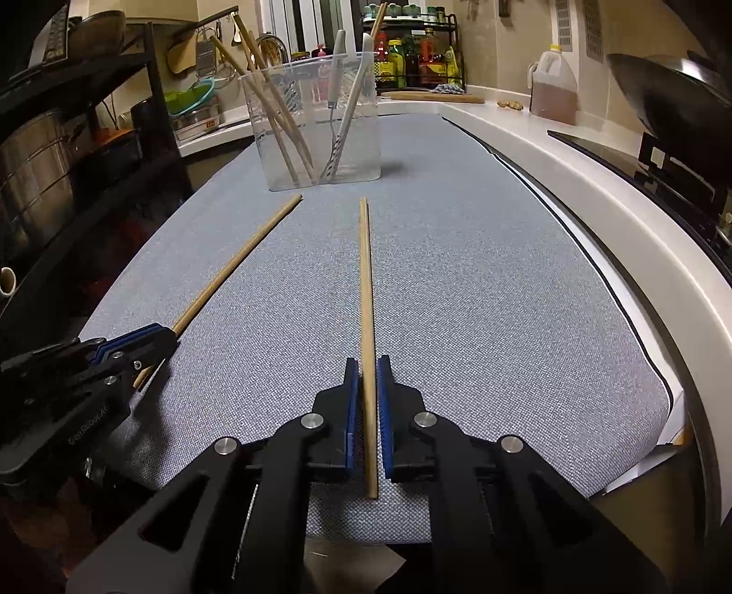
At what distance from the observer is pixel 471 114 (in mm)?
408

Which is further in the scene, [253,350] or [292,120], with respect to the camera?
[292,120]

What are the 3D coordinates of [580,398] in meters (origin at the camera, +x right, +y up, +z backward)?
(0.106, -0.049, -0.102)

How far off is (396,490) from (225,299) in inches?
6.25

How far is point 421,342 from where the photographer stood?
0.460 ft

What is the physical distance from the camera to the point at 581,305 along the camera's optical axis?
0.468ft

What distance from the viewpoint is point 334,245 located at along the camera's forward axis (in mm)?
211

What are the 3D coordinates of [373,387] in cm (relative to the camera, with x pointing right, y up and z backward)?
(0.3, -3.9, -12.1)

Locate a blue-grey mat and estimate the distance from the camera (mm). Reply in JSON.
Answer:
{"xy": [481, 297], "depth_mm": 159}

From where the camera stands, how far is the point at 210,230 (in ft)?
0.859

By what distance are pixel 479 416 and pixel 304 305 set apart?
11.5 centimetres

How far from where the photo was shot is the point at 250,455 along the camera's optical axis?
6.5cm

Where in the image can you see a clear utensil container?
[316,123]

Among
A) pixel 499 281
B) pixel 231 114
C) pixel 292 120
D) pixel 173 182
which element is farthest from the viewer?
pixel 231 114

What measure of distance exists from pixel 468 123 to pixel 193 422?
0.581 m

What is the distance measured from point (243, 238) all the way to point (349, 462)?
0.226 m

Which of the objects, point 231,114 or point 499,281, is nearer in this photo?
point 499,281

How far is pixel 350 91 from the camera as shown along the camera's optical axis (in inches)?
9.43

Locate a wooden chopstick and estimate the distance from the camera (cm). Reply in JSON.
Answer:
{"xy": [366, 292], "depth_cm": 17.1}

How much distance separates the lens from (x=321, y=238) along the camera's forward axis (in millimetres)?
221
